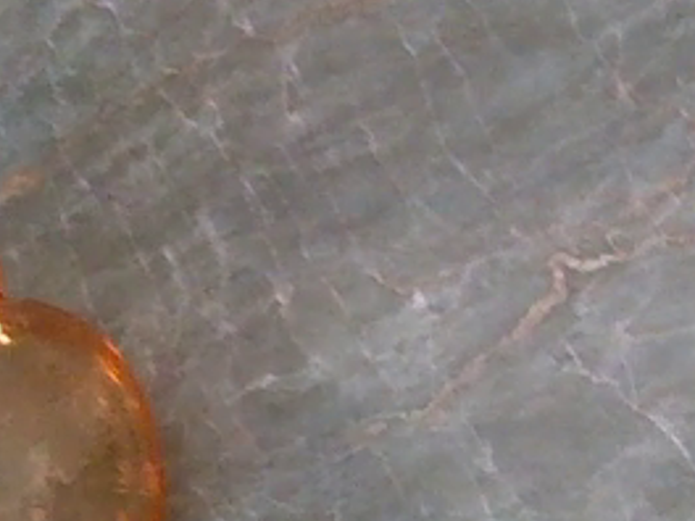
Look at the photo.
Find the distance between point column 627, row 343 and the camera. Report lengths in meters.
0.221 m.
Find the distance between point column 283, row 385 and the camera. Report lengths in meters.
0.251 m.
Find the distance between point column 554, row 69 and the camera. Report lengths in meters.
0.242 m.
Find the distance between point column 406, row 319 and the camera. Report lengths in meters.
0.242 m.
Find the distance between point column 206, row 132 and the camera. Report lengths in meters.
0.276 m.
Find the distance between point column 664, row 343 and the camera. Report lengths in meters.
0.218 m.
